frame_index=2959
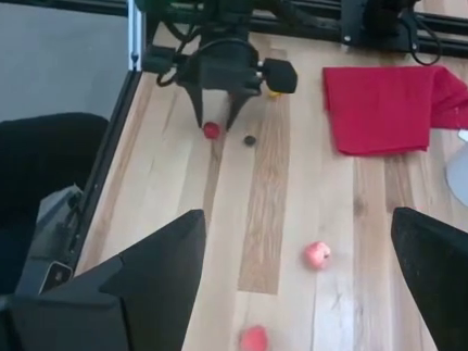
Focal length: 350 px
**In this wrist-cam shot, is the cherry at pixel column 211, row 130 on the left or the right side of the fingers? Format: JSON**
{"value": "left"}

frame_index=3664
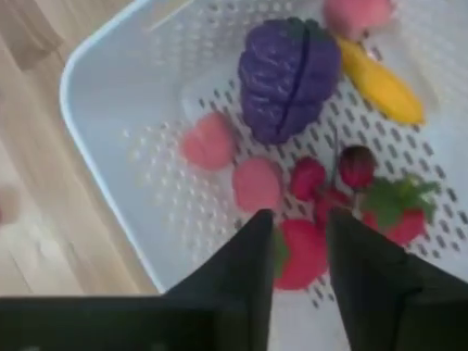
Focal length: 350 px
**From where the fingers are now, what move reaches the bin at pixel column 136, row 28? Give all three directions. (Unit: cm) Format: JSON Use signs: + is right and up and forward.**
{"right_cm": -6.0, "up_cm": 5.6, "forward_cm": 4.7}

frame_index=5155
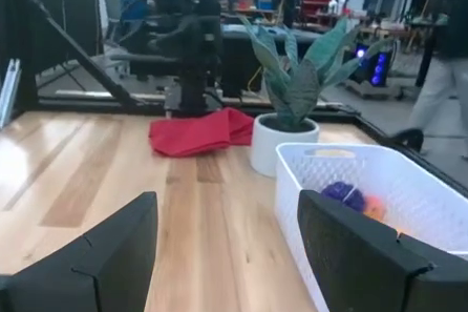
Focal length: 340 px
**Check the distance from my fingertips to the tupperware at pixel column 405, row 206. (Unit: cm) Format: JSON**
{"value_cm": 34.9}

